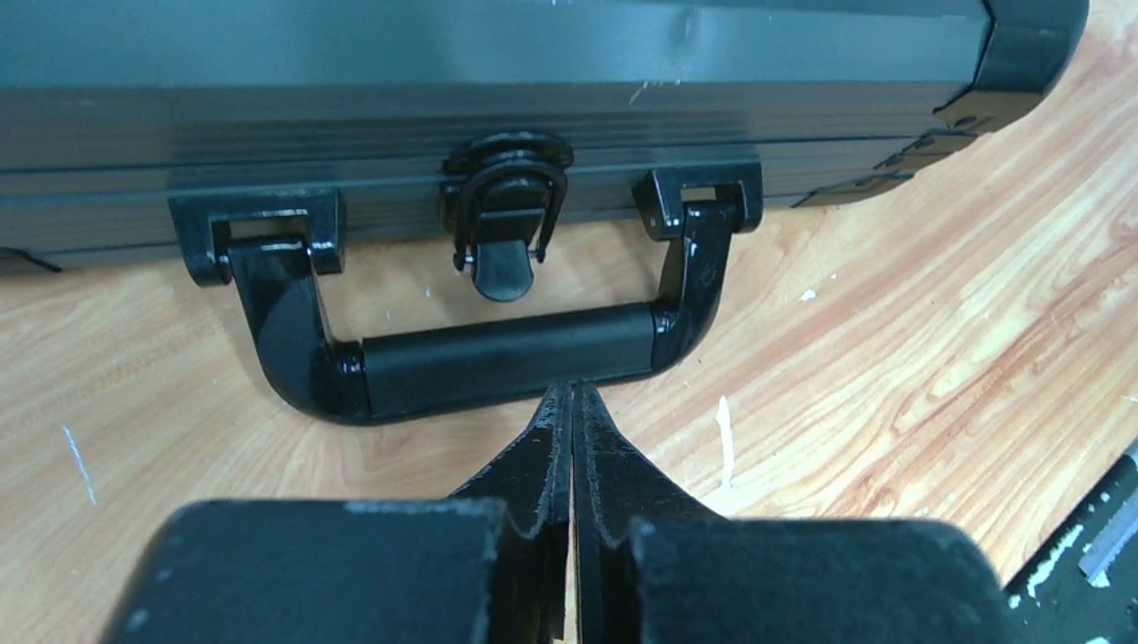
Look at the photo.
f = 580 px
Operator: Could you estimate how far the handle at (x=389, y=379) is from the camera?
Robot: about 162 mm
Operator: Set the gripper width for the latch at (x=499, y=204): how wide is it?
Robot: about 31 mm
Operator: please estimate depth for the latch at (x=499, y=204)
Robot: about 146 mm
